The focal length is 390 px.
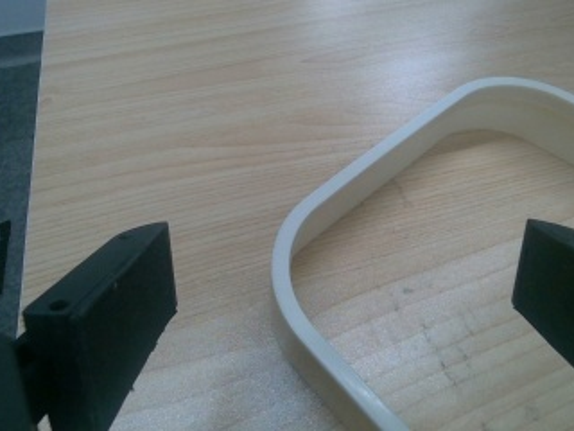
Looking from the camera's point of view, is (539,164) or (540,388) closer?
(540,388)

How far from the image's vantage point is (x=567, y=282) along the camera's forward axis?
0.254 ft

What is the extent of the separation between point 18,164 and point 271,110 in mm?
1048

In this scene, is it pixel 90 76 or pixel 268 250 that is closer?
pixel 268 250

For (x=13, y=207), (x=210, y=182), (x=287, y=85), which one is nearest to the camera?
(x=210, y=182)

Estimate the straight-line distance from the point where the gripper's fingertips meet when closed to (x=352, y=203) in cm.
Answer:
6.8

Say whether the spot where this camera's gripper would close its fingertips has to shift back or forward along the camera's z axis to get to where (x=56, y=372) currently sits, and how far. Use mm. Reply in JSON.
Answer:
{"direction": "back", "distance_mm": 53}

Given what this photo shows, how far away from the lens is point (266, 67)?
9.80 inches

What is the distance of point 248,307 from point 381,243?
0.208 feet

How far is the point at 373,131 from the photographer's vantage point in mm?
213

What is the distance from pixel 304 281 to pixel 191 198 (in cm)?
6.9

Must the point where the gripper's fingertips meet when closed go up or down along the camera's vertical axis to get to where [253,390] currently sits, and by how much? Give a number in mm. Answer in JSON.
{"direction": "down", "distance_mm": 54}

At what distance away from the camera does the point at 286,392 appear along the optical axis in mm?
136

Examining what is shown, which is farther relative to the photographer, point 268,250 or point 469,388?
point 268,250

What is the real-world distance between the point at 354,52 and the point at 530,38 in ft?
0.422

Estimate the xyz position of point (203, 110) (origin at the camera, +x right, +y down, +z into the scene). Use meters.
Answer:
(-0.047, -0.060, 0.225)

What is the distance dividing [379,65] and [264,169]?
114 mm

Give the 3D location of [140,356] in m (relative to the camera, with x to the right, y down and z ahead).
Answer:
(-0.029, 0.028, 0.078)

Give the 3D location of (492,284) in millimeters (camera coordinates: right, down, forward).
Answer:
(85, 29, 157)

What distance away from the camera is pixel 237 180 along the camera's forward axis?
0.194 m

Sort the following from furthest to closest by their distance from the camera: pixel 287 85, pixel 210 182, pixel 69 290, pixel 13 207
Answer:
pixel 13 207
pixel 287 85
pixel 210 182
pixel 69 290

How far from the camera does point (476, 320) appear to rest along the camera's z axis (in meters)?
0.148

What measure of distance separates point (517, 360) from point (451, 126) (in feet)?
0.384

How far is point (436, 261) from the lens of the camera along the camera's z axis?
164mm

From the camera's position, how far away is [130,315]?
0.073 metres

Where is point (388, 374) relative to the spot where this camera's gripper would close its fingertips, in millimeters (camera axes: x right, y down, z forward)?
(22, 49, 25)

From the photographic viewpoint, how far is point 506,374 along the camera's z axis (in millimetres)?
136
